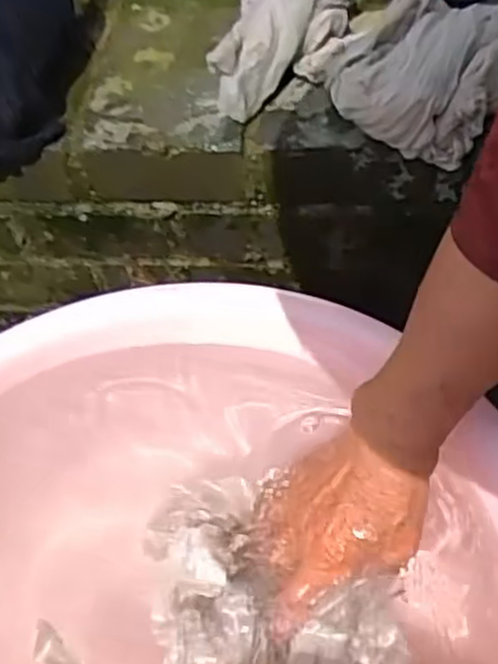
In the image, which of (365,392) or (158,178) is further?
(158,178)

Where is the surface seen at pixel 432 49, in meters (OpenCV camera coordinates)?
(0.110, -0.167, 0.453)

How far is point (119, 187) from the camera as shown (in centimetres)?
56.4

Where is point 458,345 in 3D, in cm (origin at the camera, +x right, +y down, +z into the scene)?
(10.2, 0.7, 35.9)

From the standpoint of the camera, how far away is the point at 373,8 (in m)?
0.60

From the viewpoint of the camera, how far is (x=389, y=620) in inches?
16.81

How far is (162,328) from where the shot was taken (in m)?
0.52

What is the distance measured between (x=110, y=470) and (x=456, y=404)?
0.27 meters

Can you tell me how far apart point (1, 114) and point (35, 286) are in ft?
0.64

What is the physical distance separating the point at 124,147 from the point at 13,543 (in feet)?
0.91

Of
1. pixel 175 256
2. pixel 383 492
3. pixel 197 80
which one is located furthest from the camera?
pixel 175 256

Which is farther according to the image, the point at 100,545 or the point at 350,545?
the point at 100,545

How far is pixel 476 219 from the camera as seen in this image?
1.123 ft

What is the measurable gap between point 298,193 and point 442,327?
219mm

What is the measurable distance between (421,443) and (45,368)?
266mm

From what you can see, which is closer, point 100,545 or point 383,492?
point 383,492

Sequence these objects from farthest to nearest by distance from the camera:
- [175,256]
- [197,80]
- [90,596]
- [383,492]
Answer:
[175,256] → [197,80] → [90,596] → [383,492]

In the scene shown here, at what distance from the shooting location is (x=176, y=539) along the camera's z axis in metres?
0.45

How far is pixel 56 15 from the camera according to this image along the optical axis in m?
0.57

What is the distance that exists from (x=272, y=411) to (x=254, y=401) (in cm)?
1.5

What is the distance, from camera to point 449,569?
462 mm

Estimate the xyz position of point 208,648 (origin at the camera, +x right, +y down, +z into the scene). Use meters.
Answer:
(-0.023, 0.180, 0.417)

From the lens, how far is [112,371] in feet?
1.76
